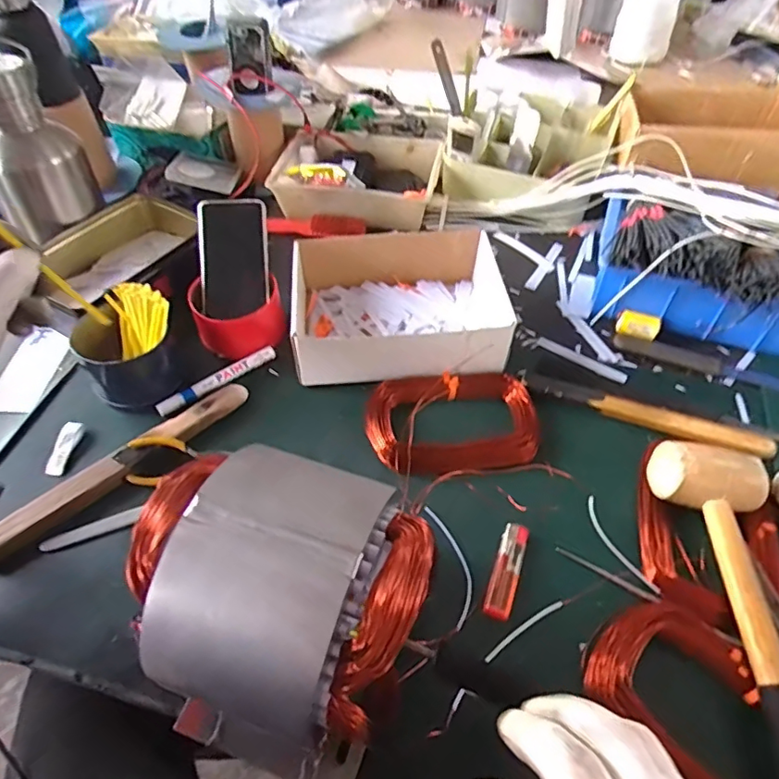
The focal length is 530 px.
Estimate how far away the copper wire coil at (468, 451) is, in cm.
56.6
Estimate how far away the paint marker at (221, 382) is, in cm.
60.6
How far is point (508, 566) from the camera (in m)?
0.469
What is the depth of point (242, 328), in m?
0.605
